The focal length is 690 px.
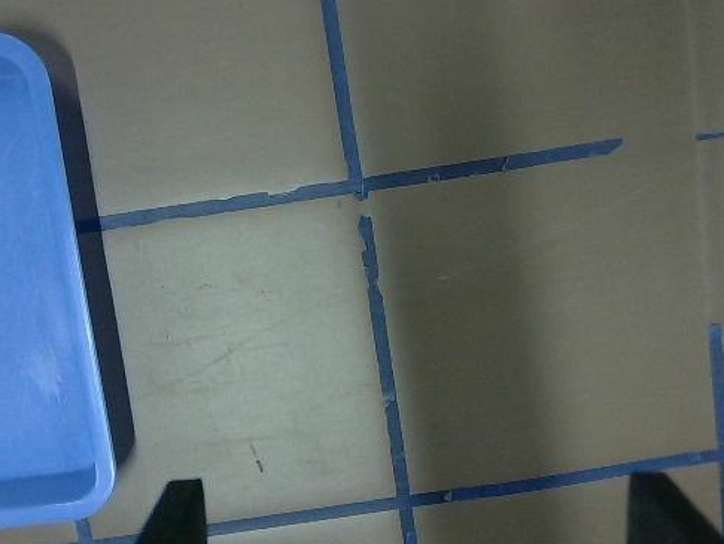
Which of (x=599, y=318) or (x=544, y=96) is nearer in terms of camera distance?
(x=544, y=96)

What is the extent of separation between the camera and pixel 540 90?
1.531 feet

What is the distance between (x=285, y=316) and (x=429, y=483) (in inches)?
6.53

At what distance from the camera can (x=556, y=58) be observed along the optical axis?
46.3 centimetres

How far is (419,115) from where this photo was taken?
1.537 ft

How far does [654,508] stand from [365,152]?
0.37 m

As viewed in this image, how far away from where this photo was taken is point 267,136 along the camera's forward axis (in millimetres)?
469

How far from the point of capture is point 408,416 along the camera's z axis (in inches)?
20.11

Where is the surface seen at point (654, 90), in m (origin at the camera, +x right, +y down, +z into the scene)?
(0.200, -0.124, 0.468)

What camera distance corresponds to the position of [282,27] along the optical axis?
0.46 meters

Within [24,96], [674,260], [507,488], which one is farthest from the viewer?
[507,488]

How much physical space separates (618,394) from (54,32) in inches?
18.47

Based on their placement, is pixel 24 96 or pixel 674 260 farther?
pixel 674 260

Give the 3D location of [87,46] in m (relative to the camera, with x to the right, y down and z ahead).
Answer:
(-0.184, -0.151, 0.456)

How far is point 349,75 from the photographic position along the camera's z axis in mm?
462

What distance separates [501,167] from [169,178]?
0.23 metres

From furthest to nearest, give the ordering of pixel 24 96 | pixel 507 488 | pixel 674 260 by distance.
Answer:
pixel 507 488 → pixel 674 260 → pixel 24 96

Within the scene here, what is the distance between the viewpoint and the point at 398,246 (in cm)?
48.6

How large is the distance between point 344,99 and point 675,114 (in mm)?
228

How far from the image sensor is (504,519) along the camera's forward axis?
1.734ft

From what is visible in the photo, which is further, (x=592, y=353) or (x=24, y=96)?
(x=592, y=353)

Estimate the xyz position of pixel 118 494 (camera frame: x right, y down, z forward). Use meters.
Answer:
(-0.180, 0.164, 0.518)

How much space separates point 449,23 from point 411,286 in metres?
0.18
